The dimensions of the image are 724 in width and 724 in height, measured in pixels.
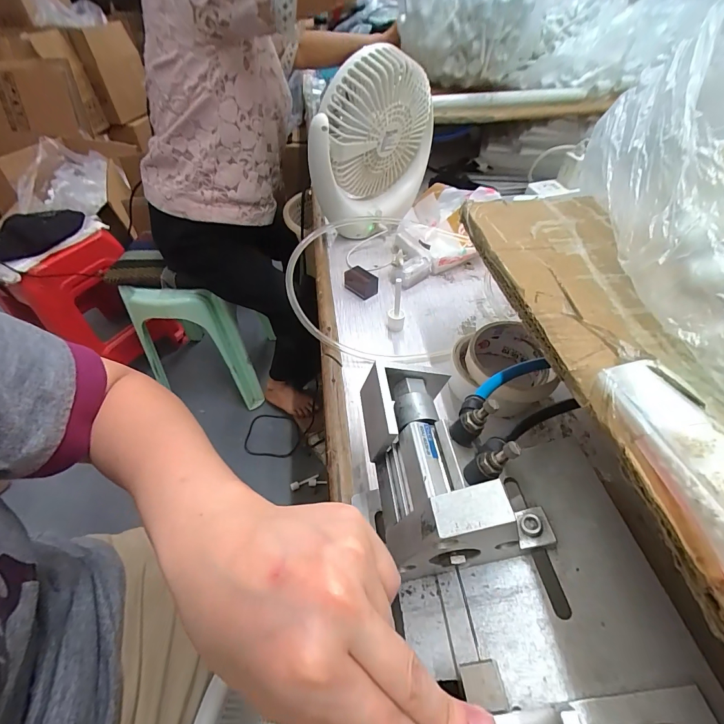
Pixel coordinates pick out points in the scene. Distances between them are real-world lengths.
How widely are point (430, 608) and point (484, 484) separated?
92 mm

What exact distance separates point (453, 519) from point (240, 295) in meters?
0.855

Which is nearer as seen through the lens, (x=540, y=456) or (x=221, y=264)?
(x=540, y=456)

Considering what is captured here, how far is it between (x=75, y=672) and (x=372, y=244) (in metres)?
0.525

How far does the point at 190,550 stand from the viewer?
158 mm

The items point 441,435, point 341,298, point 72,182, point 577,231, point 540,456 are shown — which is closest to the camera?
point 441,435

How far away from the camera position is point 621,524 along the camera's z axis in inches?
8.24

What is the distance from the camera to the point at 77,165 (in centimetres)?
160.2

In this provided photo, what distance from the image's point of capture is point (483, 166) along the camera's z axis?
71.9cm

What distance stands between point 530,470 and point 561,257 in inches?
5.84

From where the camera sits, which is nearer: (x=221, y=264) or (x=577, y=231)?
(x=577, y=231)

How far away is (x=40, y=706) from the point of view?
0.747 ft

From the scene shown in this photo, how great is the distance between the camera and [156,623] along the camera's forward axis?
1.074 feet

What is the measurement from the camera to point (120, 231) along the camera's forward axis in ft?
4.063

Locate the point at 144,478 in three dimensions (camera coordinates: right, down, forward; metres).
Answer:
(-0.120, 0.064, 0.203)

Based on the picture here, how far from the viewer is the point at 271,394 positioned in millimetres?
1157

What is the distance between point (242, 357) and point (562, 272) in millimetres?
1001

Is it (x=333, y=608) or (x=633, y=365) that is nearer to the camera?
(x=333, y=608)

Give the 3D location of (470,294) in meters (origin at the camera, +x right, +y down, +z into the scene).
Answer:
(0.137, -0.085, 0.462)

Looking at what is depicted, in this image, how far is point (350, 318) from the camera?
0.433m

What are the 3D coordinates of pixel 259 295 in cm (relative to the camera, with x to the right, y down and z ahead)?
(-25.3, -16.4, 90.3)

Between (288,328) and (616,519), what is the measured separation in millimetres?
795

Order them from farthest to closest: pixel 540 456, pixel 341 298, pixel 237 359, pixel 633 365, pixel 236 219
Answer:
pixel 237 359
pixel 236 219
pixel 341 298
pixel 540 456
pixel 633 365
